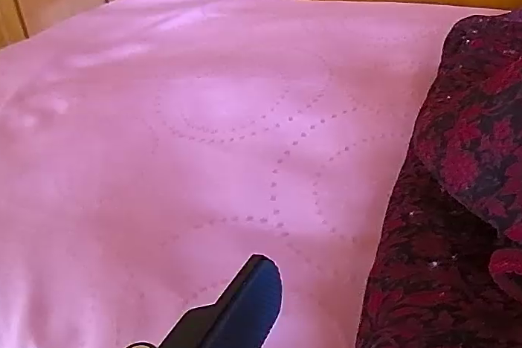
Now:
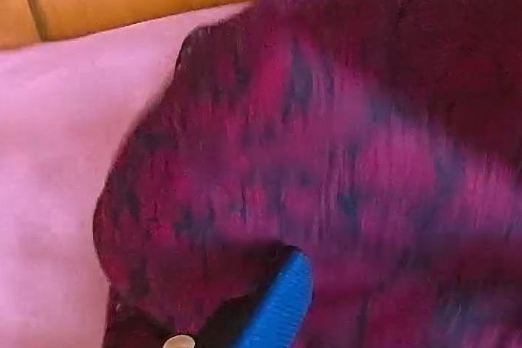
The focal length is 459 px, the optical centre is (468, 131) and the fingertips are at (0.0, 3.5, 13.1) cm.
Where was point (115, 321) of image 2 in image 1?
[407, 224]
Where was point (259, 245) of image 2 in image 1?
out of view
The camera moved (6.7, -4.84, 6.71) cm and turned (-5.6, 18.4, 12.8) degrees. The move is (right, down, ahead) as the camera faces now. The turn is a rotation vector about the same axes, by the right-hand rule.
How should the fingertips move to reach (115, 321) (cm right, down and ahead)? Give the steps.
In image 1: (407, 224)
Lens distortion: too large to triangulate
Depth ~ 15.7 cm
Right of the camera ~ -17.0 cm
Down from the camera ~ 9.1 cm
Offset = (right, down, depth) - fingertips = (-17.0, 9.1, 15.7) - (0.0, 3.5, 13.1) = (-17.0, 5.6, 2.6) cm
If I closed now, would that point be between the fingertips? no
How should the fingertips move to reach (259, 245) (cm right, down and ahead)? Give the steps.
In image 1: out of view, so can't triangulate
Depth ~ 12.8 cm
Right of the camera ~ -6.5 cm
Down from the camera ~ 3.5 cm
Offset = (right, down, depth) - fingertips = (-6.5, 3.5, 12.8) - (0.0, 3.5, 13.1) = (-6.5, 0.0, -0.3) cm
If I closed now, would that point be between the fingertips? no
